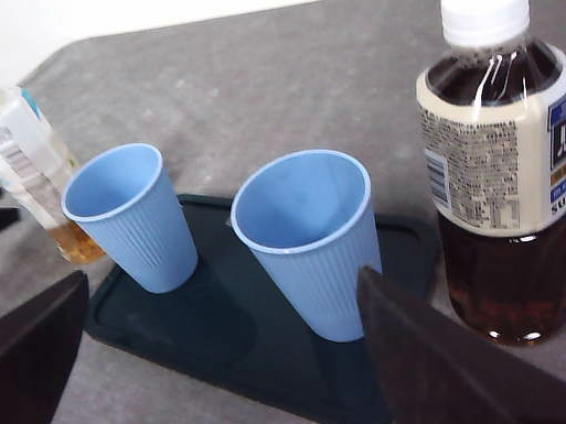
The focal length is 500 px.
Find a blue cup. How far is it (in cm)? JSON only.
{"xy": [302, 216], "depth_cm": 33.7}
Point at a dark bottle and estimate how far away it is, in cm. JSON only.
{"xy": [491, 98], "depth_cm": 19.5}
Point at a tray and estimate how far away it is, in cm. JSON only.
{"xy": [226, 329], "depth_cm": 36.4}
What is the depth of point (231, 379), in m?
0.332
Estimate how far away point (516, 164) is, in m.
0.205
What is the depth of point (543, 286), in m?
0.257
